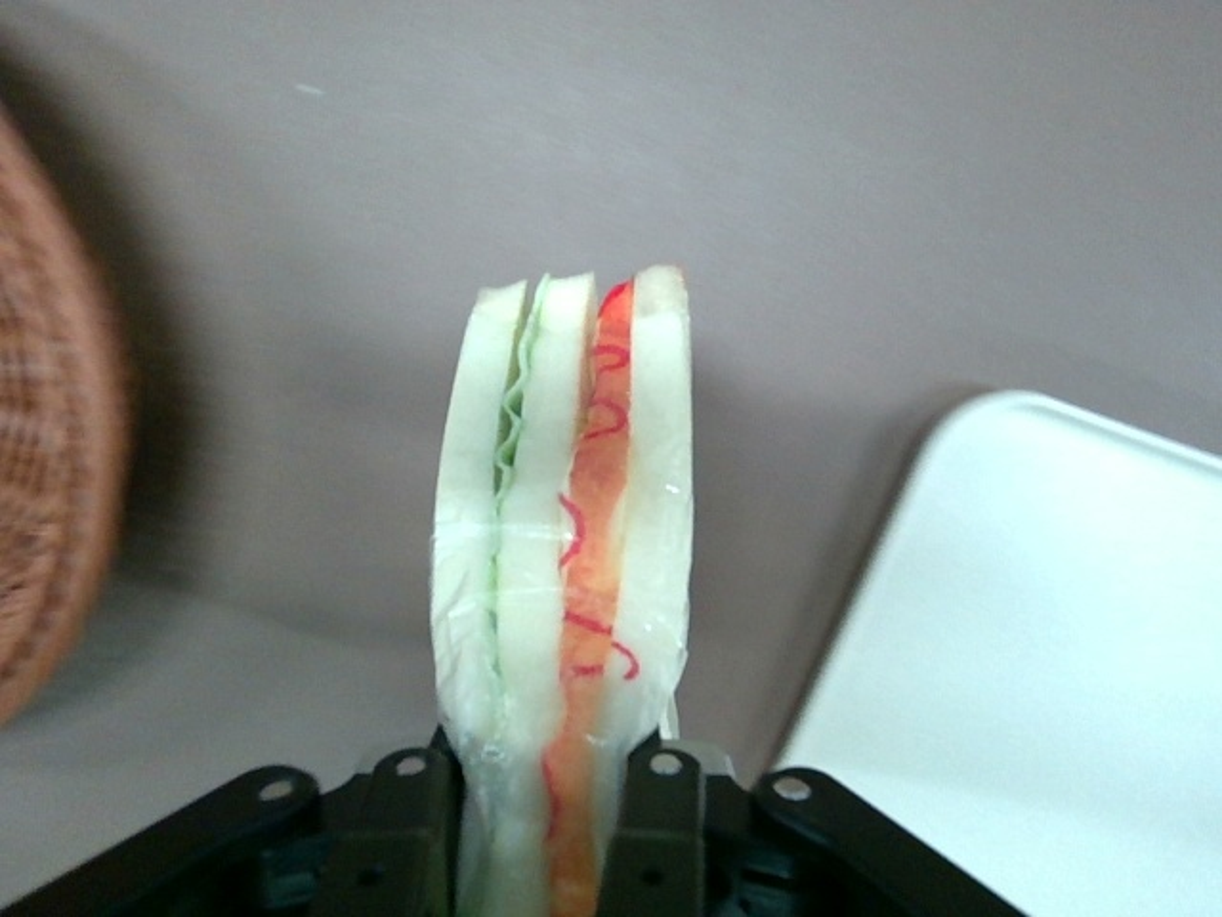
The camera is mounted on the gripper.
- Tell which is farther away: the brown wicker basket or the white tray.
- the white tray
